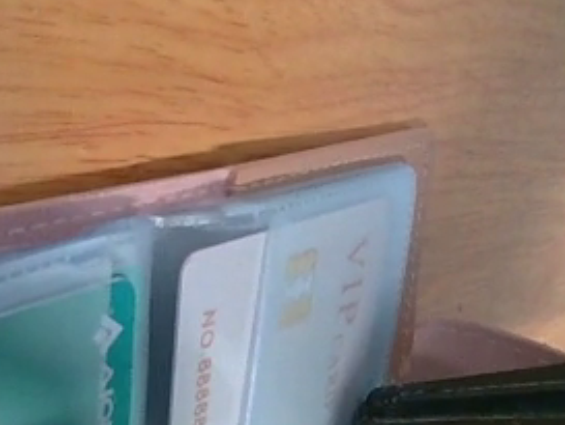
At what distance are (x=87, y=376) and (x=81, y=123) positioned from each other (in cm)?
3.0

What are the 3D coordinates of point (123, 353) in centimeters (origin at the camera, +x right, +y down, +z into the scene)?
(-1.9, 1.7, 9.6)

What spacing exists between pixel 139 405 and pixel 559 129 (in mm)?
145

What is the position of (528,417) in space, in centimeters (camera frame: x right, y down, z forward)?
(4.0, 3.4, 13.7)

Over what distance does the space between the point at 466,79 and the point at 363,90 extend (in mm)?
35

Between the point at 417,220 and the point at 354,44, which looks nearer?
the point at 354,44

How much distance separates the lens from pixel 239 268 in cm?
10.9

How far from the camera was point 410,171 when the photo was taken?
148 mm

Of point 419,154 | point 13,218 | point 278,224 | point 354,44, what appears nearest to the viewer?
point 13,218

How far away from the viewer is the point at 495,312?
21.3cm

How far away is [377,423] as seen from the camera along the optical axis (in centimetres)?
14.3

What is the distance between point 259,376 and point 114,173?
0.127 ft

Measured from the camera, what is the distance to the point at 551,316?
9.66 inches

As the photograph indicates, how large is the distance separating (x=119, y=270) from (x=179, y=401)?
0.074 feet

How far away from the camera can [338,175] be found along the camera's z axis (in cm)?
13.4

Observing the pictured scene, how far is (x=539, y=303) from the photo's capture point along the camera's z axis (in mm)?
235

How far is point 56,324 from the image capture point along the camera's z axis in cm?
8.7

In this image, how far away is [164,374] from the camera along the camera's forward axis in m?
0.103

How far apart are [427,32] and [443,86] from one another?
0.52 inches

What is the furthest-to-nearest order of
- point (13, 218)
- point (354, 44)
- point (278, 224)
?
point (354, 44) > point (278, 224) > point (13, 218)

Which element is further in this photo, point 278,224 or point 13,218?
point 278,224

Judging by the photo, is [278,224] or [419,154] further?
[419,154]

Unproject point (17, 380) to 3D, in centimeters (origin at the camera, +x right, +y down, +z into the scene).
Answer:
(-2.9, 1.8, 8.3)
